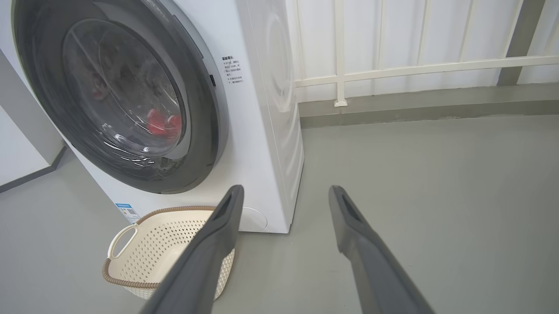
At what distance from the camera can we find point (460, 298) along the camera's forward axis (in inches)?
15.66

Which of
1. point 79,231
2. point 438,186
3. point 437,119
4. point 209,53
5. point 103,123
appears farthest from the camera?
point 437,119

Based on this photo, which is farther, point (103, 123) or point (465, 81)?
point (465, 81)

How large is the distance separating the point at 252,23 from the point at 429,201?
661 mm

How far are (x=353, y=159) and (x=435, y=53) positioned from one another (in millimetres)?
694

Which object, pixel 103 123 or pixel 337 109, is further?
pixel 337 109

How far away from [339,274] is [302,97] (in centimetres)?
97.5

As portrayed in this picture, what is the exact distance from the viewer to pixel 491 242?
47.4cm

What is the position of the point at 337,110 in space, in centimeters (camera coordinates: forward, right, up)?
(112.5, 32.2, 24.2)

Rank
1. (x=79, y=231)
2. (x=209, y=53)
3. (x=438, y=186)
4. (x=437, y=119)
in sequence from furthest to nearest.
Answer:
(x=437, y=119) → (x=79, y=231) → (x=438, y=186) → (x=209, y=53)

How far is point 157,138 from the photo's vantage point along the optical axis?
58.2 centimetres

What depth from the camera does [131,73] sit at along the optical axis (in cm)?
51.0

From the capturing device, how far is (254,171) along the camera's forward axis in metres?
0.491

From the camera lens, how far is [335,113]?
1.102 m

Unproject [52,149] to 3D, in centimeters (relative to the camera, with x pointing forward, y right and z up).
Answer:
(135.6, -148.2, 4.7)

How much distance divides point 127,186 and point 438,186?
947 millimetres

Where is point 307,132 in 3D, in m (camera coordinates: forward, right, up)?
(1.146, 0.165, 0.129)

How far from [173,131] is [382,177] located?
26.82 inches

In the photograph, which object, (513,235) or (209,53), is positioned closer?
(209,53)

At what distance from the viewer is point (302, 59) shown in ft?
3.576

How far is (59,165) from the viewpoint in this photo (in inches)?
57.26

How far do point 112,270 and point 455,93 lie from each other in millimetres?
1540

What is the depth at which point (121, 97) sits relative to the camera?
0.570 meters
